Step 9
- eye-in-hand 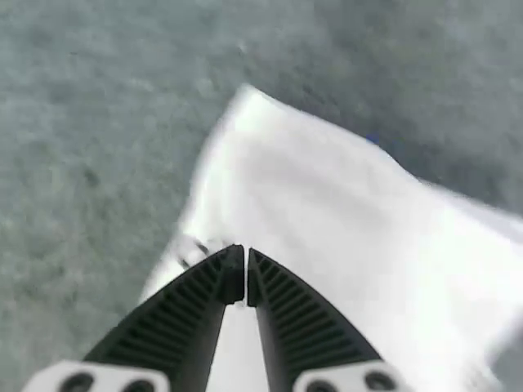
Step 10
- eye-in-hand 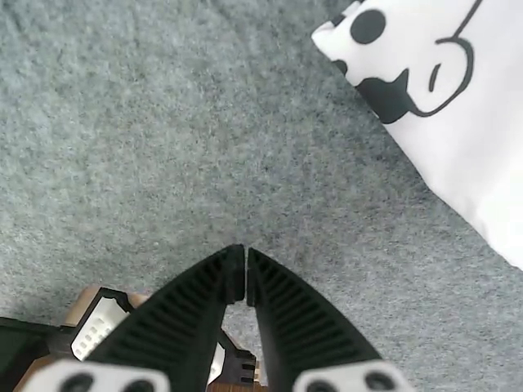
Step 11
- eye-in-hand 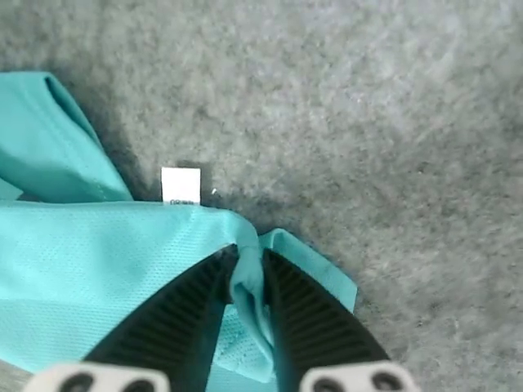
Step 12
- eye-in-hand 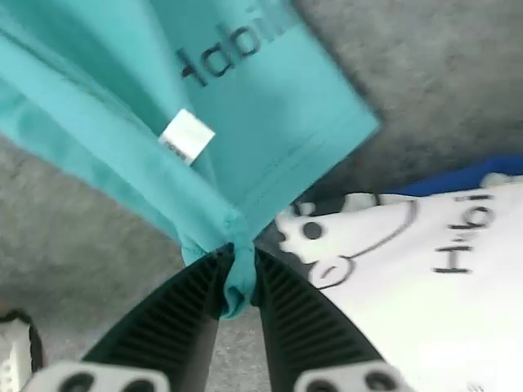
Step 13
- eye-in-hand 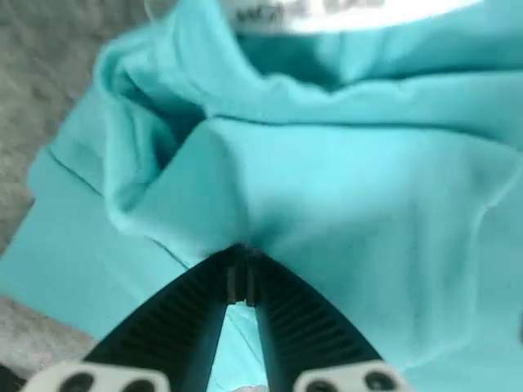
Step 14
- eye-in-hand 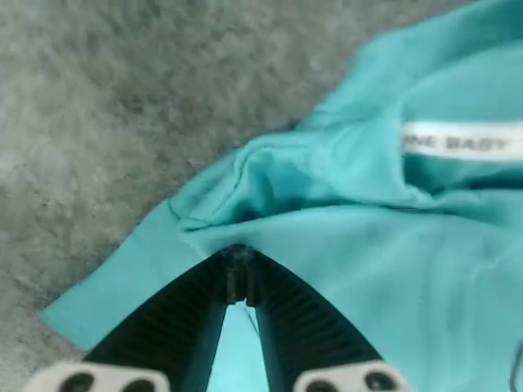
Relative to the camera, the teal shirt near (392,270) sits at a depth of 5.1 inches.
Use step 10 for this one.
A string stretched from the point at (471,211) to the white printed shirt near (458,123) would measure 1.7 inches.
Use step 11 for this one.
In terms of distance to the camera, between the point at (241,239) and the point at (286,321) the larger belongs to the point at (241,239).
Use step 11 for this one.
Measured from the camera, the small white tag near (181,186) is 5.3 inches away.
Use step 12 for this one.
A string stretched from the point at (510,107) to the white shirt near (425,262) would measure 3.8 inches.
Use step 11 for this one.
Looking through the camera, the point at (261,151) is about 5.2 inches away.
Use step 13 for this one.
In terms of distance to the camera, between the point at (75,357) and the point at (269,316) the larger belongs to the point at (75,357).
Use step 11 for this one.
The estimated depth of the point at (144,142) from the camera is 5.2 inches.
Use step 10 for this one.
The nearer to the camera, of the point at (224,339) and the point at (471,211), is the point at (471,211).
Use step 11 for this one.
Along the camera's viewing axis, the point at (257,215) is 5.7 inches out.
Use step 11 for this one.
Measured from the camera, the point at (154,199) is 5.5 inches away.
